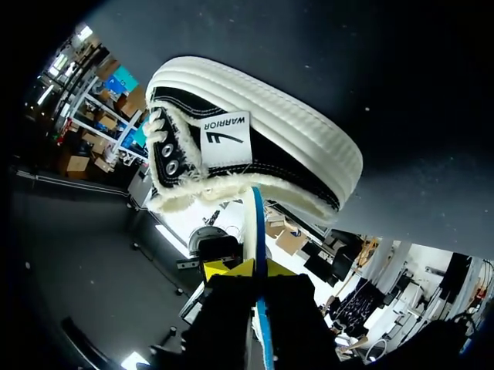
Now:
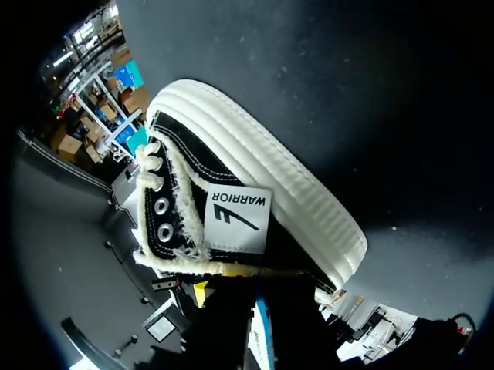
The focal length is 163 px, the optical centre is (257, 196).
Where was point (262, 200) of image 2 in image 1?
[242, 118]
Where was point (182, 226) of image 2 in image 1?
[185, 157]
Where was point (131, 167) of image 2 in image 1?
[143, 167]
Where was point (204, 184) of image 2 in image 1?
[197, 122]
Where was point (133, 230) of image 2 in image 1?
[157, 226]
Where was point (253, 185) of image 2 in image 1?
[235, 110]
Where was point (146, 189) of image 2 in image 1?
[154, 143]
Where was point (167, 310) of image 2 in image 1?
[201, 295]
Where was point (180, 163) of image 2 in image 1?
[177, 114]
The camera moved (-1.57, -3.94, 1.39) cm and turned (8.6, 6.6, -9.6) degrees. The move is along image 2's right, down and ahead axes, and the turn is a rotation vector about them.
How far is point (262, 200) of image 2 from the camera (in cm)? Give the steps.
In image 1: (242, 118)
Lens distortion: too large to triangulate
Depth: about 8.7 cm
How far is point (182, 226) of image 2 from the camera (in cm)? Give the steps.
In image 1: (185, 157)
Lens distortion: too large to triangulate
Depth: about 8.9 cm
